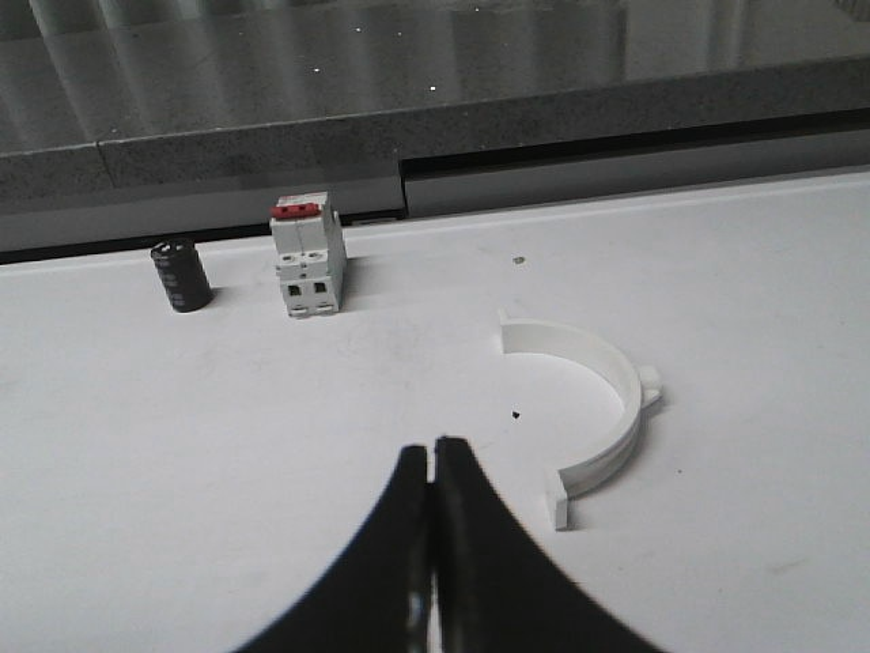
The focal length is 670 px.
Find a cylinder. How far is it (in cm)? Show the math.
Pixel: (180, 276)
Endpoints: (168, 239), (196, 309)
Apparent size = √((196 - 168)² + (309 - 239)²) = 75 px
Real size ≈ 5.2 cm
Depth = focal length · real size / apparent size = 670 · 5.2 / 75 = 46.5 cm
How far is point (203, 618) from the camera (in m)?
0.279
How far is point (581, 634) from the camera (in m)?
0.062
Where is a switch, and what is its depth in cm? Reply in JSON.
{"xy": [307, 256], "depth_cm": 44.7}
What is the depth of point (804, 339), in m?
0.385
